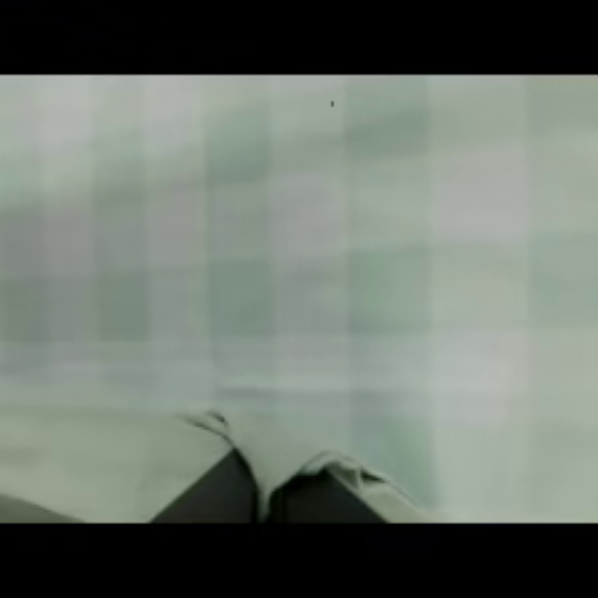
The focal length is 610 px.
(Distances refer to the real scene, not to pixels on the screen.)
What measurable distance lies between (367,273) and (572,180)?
93mm

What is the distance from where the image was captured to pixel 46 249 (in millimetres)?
384

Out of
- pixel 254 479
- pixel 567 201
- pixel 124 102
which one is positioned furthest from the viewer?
pixel 124 102

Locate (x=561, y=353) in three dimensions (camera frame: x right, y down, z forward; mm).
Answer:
(124, 9, 252)

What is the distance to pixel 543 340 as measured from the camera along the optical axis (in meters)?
0.256

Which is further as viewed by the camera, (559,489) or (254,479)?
(559,489)

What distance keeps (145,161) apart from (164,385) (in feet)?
0.419

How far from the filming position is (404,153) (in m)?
0.281

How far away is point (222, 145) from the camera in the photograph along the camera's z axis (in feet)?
1.063

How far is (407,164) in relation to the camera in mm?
280

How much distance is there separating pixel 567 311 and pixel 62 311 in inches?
11.01

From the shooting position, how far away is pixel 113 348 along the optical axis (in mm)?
362

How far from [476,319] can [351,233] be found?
0.070m

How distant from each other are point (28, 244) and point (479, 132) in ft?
0.902

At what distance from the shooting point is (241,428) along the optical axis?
32.4cm

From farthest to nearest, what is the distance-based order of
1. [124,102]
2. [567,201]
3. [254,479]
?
1. [124,102]
2. [567,201]
3. [254,479]

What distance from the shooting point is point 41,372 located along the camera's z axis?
39.0cm

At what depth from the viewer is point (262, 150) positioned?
0.314 m

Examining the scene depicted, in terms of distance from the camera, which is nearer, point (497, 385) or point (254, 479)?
point (254, 479)

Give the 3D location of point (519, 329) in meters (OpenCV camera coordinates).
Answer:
(0.110, -0.001, 0.260)

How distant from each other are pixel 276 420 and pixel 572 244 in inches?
6.23

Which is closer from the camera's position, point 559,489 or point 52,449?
point 559,489

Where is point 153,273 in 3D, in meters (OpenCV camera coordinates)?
(-0.060, -0.033, 0.347)
